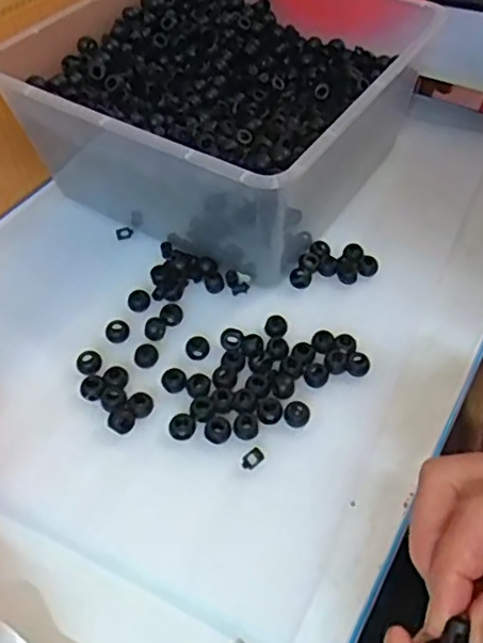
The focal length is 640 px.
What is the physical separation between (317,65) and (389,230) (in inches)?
7.48

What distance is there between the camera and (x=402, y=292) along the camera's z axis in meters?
0.531

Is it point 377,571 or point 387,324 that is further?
point 387,324

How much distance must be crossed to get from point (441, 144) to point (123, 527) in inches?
18.61

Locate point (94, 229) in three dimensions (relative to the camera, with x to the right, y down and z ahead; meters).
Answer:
(-0.132, -0.084, 0.588)

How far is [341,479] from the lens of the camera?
43.5cm

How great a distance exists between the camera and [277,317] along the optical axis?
0.503 m

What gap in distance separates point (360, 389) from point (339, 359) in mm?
28

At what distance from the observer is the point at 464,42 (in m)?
0.751

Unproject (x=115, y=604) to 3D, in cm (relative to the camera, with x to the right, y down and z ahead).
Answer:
(-7.2, 16.2, 40.5)

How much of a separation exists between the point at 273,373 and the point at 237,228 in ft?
0.378

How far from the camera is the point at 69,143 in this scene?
0.521m

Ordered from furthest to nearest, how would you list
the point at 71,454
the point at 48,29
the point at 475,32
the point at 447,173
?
1. the point at 475,32
2. the point at 447,173
3. the point at 48,29
4. the point at 71,454

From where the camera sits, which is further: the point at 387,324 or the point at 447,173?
the point at 447,173

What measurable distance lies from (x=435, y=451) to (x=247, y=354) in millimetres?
149

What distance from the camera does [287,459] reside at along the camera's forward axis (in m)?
0.440

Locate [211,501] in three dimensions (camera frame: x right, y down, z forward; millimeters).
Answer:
(-18, 113, 429)

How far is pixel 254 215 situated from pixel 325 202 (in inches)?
5.24

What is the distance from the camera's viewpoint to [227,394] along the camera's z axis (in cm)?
46.5

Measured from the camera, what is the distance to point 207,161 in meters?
0.423

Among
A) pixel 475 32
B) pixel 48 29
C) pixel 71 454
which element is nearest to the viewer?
pixel 71 454

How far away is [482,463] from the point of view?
26.9cm

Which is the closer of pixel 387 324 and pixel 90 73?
pixel 387 324
